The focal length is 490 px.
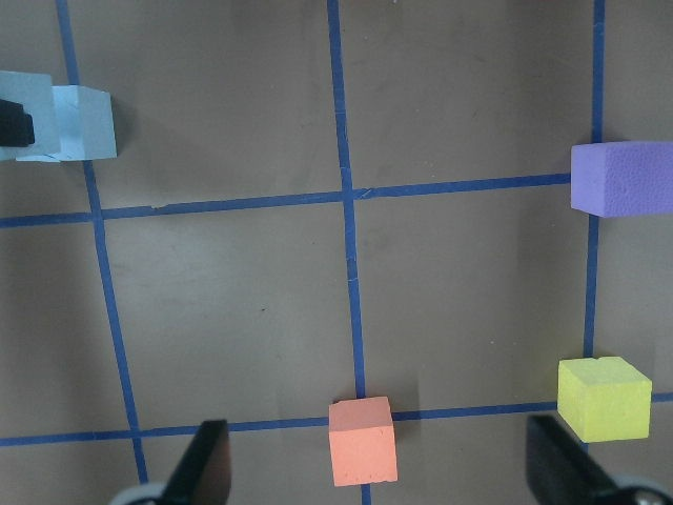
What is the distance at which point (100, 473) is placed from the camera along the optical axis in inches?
21.17

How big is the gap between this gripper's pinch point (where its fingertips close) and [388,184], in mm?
333

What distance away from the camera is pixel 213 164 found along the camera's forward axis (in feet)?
1.52

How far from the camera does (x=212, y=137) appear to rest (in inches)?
18.08

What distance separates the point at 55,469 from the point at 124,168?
0.34 metres

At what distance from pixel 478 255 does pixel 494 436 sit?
0.659 ft

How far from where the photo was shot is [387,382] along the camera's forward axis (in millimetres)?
511

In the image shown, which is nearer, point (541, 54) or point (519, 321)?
point (541, 54)

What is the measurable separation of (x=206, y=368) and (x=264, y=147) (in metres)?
0.23

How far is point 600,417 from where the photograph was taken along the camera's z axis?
0.45 meters

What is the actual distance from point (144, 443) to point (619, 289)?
1.711 ft

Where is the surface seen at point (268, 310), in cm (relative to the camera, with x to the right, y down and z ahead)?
(-7.1, 5.9, 49.6)

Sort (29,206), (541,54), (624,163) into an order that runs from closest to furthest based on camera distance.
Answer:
1. (624,163)
2. (541,54)
3. (29,206)

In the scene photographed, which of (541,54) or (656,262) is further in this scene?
(656,262)

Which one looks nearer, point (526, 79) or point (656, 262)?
point (526, 79)

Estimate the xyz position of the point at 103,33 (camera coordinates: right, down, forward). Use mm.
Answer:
(-212, -198, 440)

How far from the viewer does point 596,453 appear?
52.8 centimetres

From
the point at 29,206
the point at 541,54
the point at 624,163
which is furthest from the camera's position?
the point at 29,206

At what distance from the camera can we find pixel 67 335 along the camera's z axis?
0.50 meters

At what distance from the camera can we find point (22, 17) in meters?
0.44

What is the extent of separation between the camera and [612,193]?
405 mm

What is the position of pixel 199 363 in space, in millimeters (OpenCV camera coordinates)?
(-145, 115, 508)

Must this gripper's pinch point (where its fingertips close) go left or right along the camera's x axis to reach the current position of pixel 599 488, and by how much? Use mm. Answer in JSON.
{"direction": "right", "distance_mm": 47}

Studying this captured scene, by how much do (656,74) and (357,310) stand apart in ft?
1.17

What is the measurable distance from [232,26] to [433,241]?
0.890 ft

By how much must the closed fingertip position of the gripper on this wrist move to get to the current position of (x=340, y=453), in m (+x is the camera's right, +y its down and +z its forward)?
(-0.010, 0.132, 0.299)

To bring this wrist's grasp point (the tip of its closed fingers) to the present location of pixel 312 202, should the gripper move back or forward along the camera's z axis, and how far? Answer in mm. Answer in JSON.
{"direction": "forward", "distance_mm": 311}
